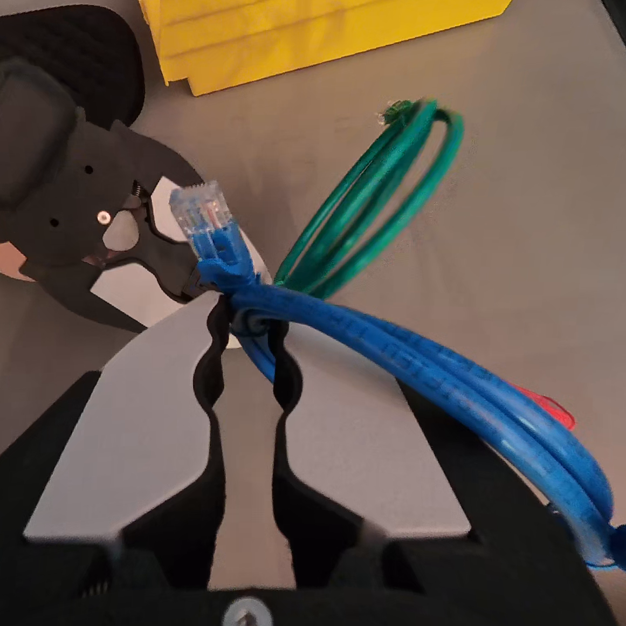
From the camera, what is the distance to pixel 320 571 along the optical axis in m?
0.267

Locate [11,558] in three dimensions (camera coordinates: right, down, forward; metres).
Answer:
(-0.042, 0.034, 0.054)

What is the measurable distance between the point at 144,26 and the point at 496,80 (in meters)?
0.298

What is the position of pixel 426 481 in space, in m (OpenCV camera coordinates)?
(0.018, 0.028, 0.074)

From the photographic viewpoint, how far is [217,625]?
0.159 ft

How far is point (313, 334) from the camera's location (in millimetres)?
109

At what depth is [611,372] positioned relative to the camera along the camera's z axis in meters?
0.326

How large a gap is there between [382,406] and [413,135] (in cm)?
11.3

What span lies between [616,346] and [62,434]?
35.8 centimetres

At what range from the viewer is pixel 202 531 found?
72 mm

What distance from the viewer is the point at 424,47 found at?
0.382 meters

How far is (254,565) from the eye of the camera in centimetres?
26.8

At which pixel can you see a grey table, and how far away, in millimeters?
[521, 197], 354 millimeters

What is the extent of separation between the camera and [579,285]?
1.116 ft

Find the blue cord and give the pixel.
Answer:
(409,360)
